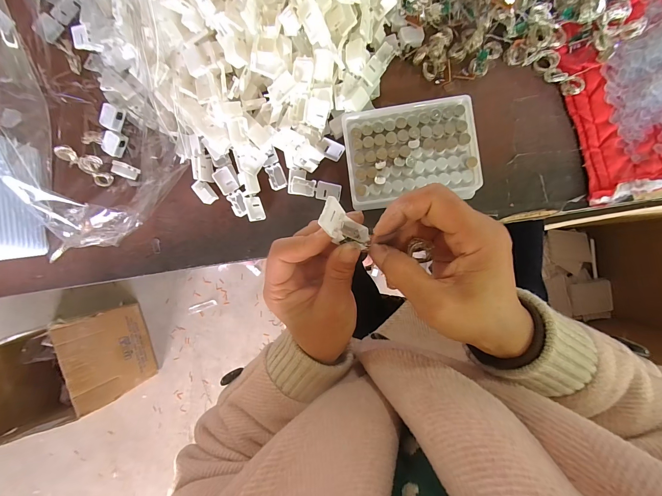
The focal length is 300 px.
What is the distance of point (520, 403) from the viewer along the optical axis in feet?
0.65

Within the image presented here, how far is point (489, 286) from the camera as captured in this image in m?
0.17

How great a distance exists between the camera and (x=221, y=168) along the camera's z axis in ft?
1.10

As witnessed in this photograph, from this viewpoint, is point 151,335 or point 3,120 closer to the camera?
point 3,120

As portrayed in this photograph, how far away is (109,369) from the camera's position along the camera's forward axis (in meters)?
0.90

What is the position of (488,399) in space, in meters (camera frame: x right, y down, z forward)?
(0.101, 0.097, 0.191)

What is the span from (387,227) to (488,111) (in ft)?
0.78

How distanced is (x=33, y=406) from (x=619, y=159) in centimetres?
156.0

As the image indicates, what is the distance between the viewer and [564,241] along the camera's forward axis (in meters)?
0.88

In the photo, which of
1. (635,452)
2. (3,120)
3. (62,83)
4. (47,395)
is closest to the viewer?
(635,452)

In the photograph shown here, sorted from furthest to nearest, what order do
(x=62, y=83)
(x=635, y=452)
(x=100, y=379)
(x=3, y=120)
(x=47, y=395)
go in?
(x=47, y=395) → (x=100, y=379) → (x=62, y=83) → (x=3, y=120) → (x=635, y=452)

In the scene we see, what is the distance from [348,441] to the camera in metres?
0.20

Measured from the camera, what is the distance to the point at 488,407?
184 millimetres

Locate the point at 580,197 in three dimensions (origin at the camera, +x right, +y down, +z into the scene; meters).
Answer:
(0.267, -0.054, 0.319)

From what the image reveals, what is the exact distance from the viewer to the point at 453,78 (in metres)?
0.33

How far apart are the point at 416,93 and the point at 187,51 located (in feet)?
0.79

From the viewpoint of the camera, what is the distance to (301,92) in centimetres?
29.6

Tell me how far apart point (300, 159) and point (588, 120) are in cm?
30.6

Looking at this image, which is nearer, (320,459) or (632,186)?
(320,459)

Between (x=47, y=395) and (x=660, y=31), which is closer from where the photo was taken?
(x=660, y=31)

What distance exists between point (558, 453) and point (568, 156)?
0.29 m

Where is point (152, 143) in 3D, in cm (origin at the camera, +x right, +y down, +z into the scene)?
(-20.5, -12.0, 34.3)

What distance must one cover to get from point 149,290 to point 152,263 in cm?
88.6
